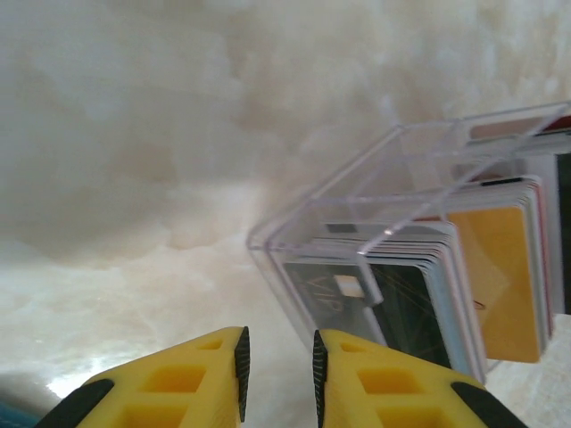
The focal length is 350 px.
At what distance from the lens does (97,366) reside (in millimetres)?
119

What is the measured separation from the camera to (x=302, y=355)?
0.168m

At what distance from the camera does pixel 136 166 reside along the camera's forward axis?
0.112 metres

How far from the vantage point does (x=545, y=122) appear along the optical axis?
123 millimetres

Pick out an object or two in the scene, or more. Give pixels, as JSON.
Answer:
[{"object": "clear plastic tray", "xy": [357, 178]}]

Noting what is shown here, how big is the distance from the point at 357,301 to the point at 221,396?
0.074 metres

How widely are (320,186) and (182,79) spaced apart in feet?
0.228

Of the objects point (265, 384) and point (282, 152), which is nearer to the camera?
point (282, 152)

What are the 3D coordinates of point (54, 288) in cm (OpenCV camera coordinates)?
(-6.9, 2.2, 10.7)

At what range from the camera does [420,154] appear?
18.3 cm

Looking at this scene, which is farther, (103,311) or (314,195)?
(314,195)

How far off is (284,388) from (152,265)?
0.301ft

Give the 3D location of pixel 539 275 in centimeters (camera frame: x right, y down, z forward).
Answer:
(9.7, 2.2, 13.0)

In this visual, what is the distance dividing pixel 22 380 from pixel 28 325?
18mm

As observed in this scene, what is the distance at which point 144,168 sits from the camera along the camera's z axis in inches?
4.47

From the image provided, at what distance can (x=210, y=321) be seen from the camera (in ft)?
0.452

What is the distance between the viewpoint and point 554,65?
237 mm
